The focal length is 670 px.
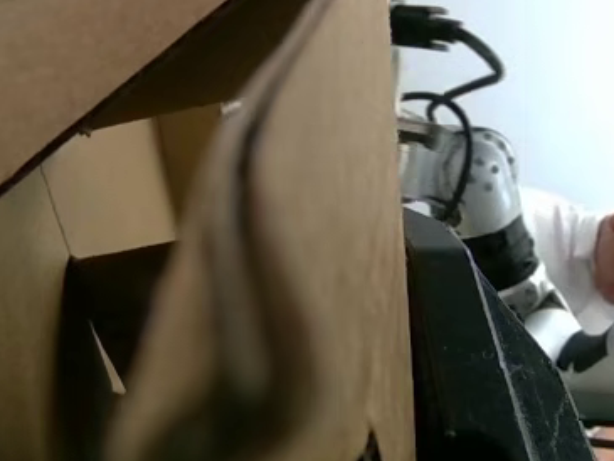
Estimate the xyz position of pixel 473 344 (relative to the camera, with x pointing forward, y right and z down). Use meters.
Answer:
(0.065, 0.016, 0.011)

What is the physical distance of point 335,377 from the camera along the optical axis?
5.4 centimetres

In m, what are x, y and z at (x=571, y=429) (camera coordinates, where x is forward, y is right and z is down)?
(0.063, 0.025, 0.019)

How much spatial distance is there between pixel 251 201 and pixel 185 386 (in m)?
0.014

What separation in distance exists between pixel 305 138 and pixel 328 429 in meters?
0.023

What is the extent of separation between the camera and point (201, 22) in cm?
5.2

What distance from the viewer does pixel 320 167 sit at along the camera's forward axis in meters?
0.055

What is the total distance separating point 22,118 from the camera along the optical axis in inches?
1.98

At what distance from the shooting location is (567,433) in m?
0.063

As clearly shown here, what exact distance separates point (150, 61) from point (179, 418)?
0.027 m

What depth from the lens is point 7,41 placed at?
51 millimetres

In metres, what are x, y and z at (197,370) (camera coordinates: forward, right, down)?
(0.049, -0.008, 0.010)

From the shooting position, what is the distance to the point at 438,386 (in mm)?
62

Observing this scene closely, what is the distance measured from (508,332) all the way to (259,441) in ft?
0.103

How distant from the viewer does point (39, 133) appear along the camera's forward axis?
0.165 ft

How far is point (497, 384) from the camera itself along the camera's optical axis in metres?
0.062
